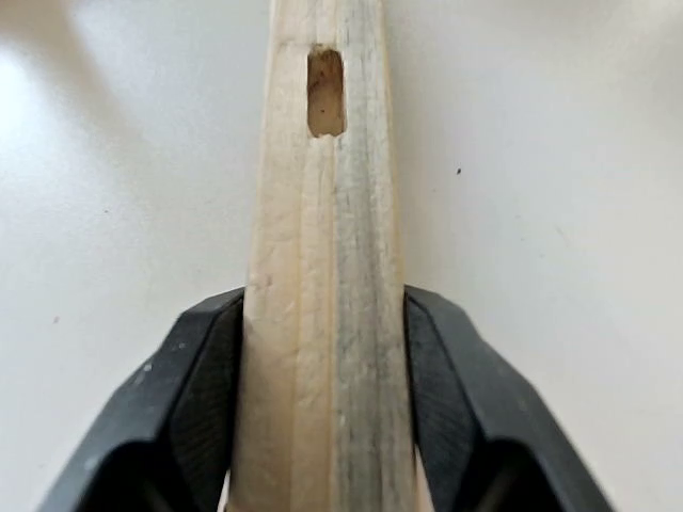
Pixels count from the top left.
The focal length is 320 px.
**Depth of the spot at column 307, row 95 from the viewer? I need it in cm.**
about 10.2 cm

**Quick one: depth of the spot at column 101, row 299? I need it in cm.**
about 10.9 cm

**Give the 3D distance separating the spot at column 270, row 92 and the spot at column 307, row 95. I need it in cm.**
about 1.2 cm

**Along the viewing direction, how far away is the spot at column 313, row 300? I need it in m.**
about 0.081 m

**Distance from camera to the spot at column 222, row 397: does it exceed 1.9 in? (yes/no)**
yes

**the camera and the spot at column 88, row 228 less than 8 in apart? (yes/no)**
yes

